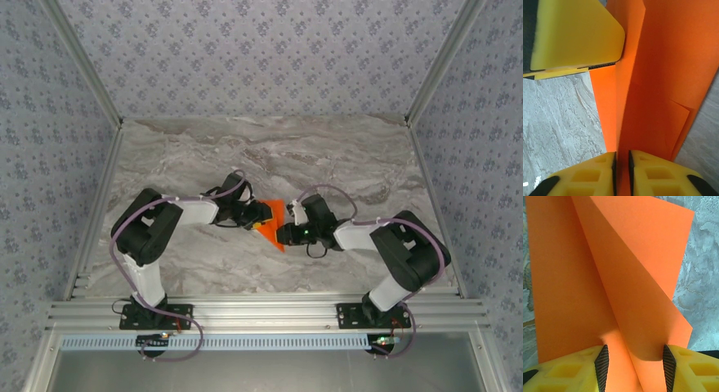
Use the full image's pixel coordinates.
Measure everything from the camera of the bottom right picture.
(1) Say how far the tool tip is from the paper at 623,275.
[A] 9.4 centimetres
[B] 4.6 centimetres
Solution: B
